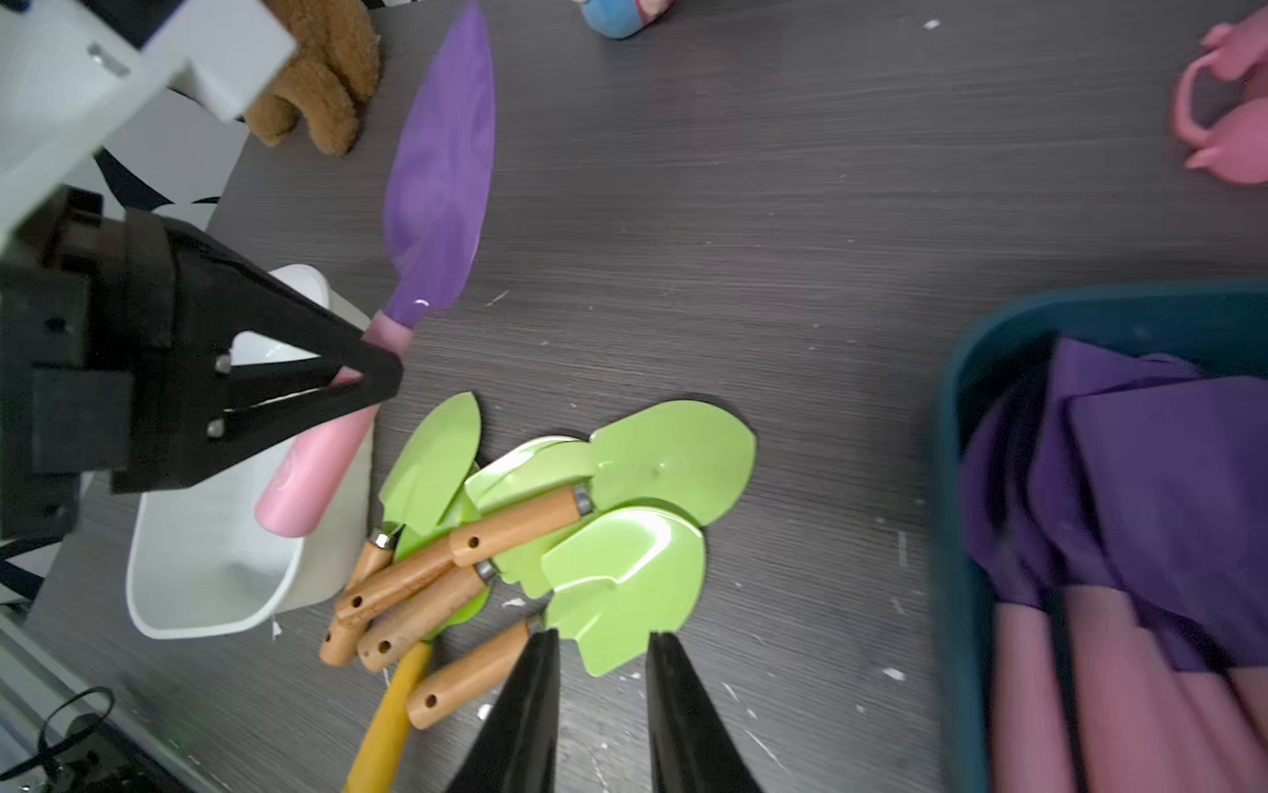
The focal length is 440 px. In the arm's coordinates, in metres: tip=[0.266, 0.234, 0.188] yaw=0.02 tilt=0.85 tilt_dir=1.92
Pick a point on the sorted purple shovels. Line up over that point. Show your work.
Sorted purple shovels: pixel (1132, 481)
Going straight down, the gripper lands at: (718, 599)
Offset right in the image: about 0.174 m
Offset up in the image: about 0.050 m
Image right, in the arm's axes = (cos(yaw), sin(yaw)) = (cos(0.02), sin(0.02)) = (1.000, 0.020)
Image up, in the arm's axes = (-sin(yaw), cos(yaw)) = (-0.020, 1.000)
Move = offset right * image right + offset up * image up = 0.174 * (1.000, 0.020) + 0.050 * (-0.020, 1.000) = (0.173, 0.053) m
Target = tip + move = (0.266, 0.234) + (0.173, 0.053) = (0.439, 0.287) m
Length of the move = sqrt(0.173^2 + 0.053^2) = 0.181 m
Lined up before the move (within 0.02 m)? 0.181 >= 0.02, so no
